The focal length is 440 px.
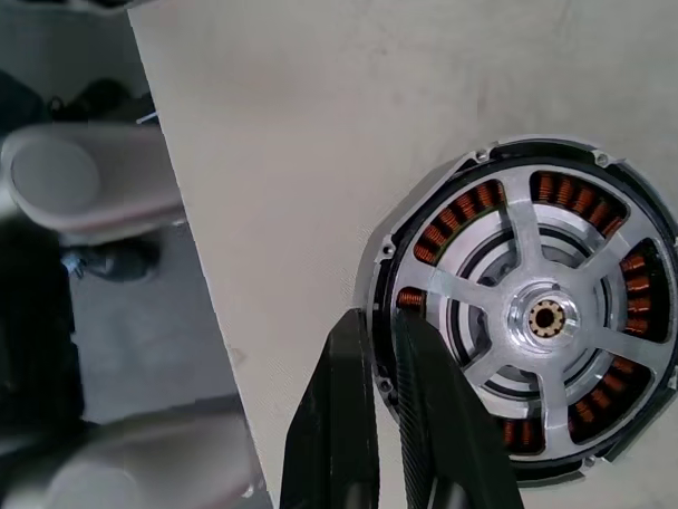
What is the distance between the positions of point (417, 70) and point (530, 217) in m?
0.088

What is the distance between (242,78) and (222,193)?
0.045m

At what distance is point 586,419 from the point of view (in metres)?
0.096

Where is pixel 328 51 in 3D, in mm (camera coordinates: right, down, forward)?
(-4, -76, 164)

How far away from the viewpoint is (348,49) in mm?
163

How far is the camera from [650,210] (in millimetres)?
94

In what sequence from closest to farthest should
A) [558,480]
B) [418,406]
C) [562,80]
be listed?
[418,406]
[558,480]
[562,80]

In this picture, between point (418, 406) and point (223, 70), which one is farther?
point (223, 70)

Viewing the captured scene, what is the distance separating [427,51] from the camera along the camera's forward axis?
15.8 centimetres

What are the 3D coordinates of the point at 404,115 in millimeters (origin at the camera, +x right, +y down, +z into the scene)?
(23, -50, 158)

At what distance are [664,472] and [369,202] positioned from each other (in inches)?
4.90

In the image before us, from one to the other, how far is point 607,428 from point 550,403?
0.014m

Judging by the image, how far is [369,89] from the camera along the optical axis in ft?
0.526

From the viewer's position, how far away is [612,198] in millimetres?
96

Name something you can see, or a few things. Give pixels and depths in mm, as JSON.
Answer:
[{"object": "silver spoked rotor", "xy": [544, 326], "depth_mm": 93}]

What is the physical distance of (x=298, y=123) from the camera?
163 millimetres

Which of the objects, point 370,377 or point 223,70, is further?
point 223,70

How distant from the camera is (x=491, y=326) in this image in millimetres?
93
